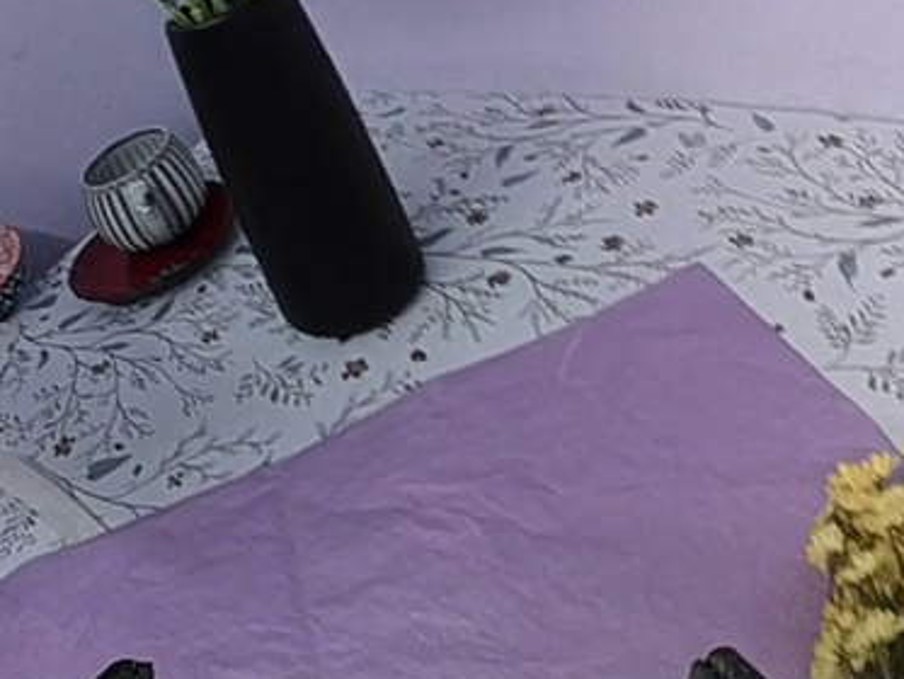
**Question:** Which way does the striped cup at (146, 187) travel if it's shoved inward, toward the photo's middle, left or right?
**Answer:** Right.

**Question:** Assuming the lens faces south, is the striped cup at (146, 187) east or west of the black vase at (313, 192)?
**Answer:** East.

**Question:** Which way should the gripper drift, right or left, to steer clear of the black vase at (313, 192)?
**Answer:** Right.

